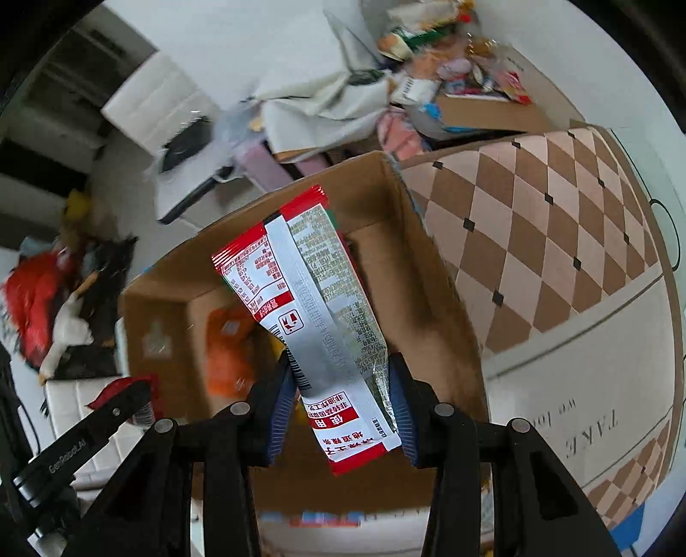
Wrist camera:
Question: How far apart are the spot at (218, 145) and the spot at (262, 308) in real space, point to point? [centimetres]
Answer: Looks like 89.9 cm.

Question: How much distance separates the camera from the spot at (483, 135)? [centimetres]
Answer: It's 52.7 cm away.

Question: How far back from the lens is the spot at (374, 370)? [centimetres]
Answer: I'd say 11.5 cm.

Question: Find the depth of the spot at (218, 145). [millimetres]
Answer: Maybe 744 mm.

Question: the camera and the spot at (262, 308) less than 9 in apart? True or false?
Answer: true

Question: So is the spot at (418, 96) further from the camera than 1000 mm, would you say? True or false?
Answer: false

